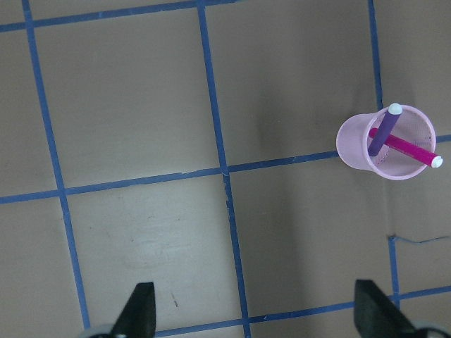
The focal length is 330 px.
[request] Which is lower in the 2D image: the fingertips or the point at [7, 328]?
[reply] The point at [7, 328]
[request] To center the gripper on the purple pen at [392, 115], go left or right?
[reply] Right
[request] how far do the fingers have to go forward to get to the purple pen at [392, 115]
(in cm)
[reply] 22.5cm
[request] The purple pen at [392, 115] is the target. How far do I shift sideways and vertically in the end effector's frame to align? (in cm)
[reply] Right: 17.3cm; up: 9.5cm
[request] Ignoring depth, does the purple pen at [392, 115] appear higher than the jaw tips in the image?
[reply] Yes
